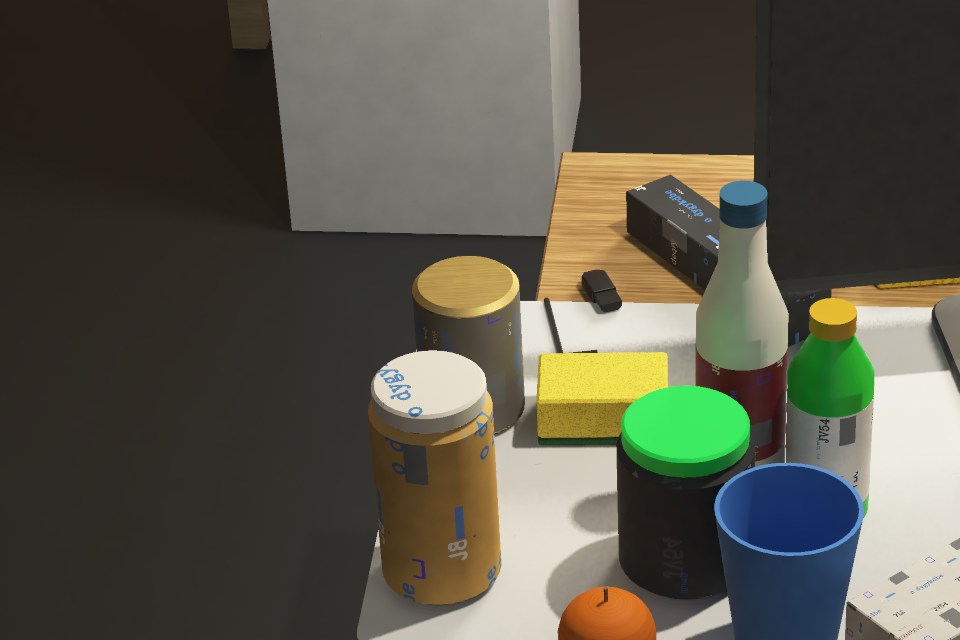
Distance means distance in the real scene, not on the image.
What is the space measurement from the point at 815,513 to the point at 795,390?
94 millimetres

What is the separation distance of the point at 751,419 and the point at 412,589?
0.813ft

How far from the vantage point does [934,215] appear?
1.741 meters

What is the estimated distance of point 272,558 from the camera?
2.731 metres

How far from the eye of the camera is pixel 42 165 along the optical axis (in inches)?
135.57

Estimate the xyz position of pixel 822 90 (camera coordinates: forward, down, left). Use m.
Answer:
(1.679, -0.151, -0.226)

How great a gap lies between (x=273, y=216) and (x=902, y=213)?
1.665 m

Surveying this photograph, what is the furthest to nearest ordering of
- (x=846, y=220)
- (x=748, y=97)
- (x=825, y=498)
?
(x=748, y=97) > (x=846, y=220) > (x=825, y=498)

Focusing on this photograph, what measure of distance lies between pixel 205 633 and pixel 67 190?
3.077ft

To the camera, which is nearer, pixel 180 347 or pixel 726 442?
pixel 726 442

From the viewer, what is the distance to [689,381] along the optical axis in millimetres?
1830

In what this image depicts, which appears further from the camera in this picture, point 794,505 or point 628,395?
point 628,395

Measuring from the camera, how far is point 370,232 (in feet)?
10.686

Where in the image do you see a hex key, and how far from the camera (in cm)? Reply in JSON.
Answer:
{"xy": [555, 330], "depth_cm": 188.5}

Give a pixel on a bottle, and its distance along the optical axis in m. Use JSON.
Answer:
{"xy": [832, 398], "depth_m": 1.623}

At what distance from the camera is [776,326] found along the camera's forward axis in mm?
1634

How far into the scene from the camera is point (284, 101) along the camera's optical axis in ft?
10.368

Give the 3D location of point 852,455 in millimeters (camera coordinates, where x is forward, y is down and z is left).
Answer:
(1652, 88, -242)

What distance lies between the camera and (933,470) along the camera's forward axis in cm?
173.2
